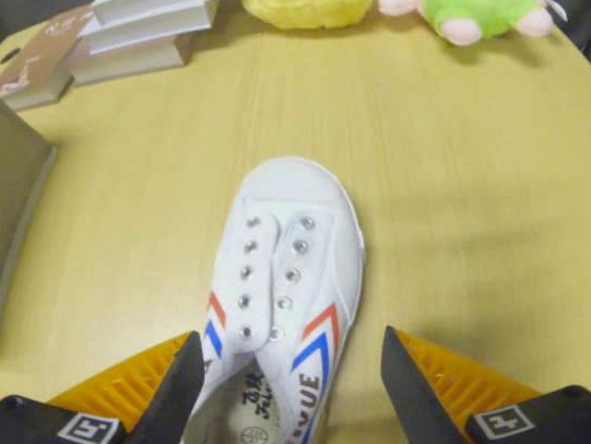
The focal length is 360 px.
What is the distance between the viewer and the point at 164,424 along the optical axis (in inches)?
3.66

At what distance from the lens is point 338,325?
0.650 feet

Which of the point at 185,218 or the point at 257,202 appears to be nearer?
the point at 257,202

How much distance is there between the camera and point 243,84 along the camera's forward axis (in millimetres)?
352

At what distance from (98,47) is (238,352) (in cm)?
42.5

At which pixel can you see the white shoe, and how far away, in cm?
(281, 308), 19.6 cm

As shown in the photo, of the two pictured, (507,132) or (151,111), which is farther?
(151,111)

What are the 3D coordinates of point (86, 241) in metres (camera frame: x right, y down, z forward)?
(-0.190, 0.022, 0.289)

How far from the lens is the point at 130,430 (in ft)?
0.251

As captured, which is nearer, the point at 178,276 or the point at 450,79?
the point at 178,276

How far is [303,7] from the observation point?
0.332m

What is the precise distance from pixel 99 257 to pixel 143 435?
24.4 cm

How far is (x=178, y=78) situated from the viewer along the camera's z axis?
37.0 cm

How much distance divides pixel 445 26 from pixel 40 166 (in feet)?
1.568

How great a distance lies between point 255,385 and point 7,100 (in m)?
0.533

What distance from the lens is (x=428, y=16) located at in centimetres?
33.1

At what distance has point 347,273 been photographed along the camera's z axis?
0.211 meters

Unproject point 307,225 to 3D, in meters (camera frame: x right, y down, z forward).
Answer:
(0.007, 0.003, 0.217)
